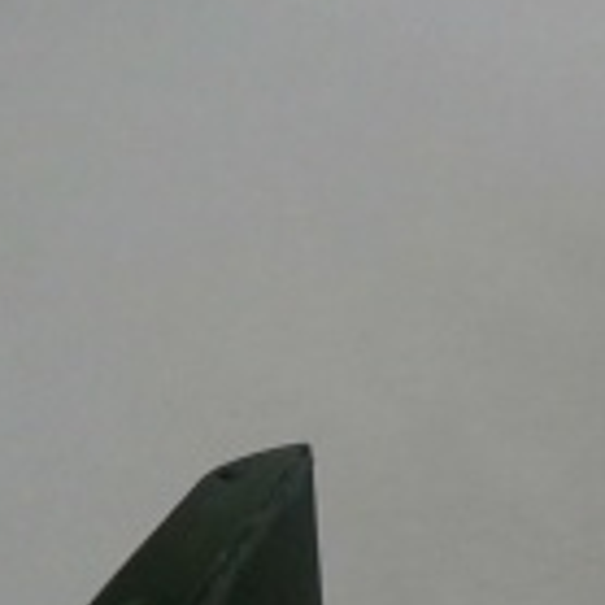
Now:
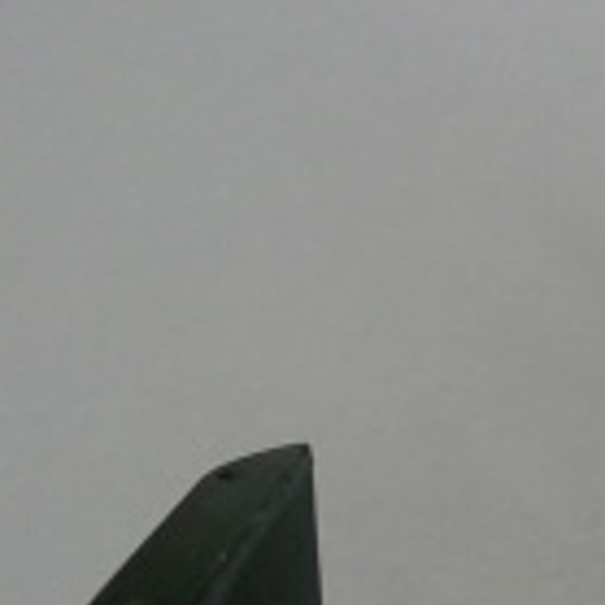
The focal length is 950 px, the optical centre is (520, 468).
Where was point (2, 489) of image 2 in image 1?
[2, 493]
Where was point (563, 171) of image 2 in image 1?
[561, 177]
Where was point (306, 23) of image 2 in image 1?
[306, 32]
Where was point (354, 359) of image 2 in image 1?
[353, 363]
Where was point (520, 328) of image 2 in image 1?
[518, 332]
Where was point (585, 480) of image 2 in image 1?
[583, 483]
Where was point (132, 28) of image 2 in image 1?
[134, 37]
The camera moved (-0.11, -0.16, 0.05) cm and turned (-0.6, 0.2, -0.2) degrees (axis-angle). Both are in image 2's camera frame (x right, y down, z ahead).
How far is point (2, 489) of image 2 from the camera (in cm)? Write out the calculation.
Same point in image 1: (2, 493)
Lens distortion: small
With the camera's turn undone = (2, 493) rotated by (0.6, -0.2, 0.2) degrees = (-2, 481)
Disparity in y = 481 - 489 = -8 px, too small to triangulate
Depth by eye ≈ 19.7 cm
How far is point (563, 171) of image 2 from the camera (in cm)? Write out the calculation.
Same point in image 1: (561, 177)
Lens distortion: small
With the camera's turn undone = (561, 177) rotated by (0.6, -0.2, 0.2) degrees = (559, 166)
Disparity in y = 166 - 171 = -5 px, too small to triangulate
Depth by eye ≈ 23.5 cm
